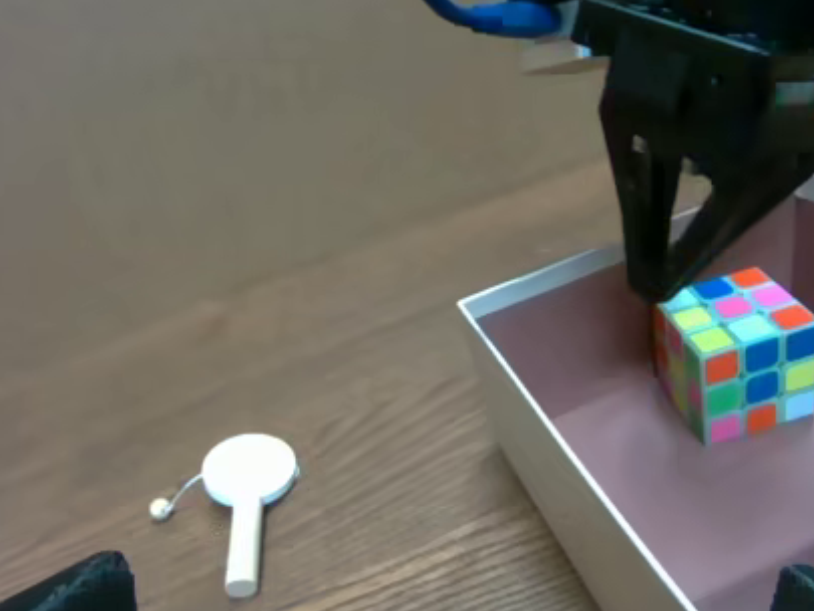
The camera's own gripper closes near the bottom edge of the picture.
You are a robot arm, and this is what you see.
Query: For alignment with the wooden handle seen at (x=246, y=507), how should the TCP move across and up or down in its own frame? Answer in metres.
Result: 0.107 m to the left and 0.144 m down
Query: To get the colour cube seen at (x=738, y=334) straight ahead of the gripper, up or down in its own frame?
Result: down
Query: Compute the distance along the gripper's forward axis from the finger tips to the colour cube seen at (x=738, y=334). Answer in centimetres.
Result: 18.8 cm
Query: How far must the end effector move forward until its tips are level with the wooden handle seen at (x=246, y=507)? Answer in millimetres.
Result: 194 mm
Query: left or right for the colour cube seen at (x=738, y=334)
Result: right
